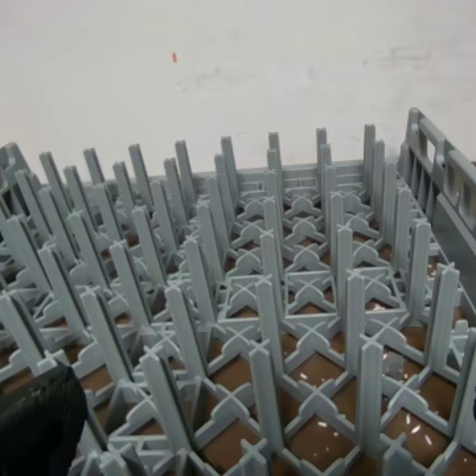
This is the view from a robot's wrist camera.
Query: How far past the fingertips, in the pointing direction, is the grey dish rack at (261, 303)?
(A) 9.2 inches
(B) 3.7 inches
(C) 5.8 inches
Result: (C) 5.8 inches
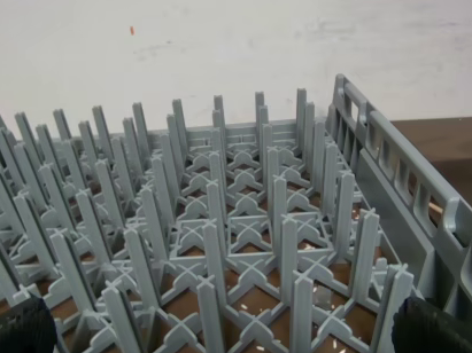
Query: How far past the fingertips, in the pointing direction, is the grey dish rack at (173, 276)?
(A) 7.7 inches
(B) 33.9 inches
(C) 3.7 inches
(D) 16.2 inches
Result: (A) 7.7 inches
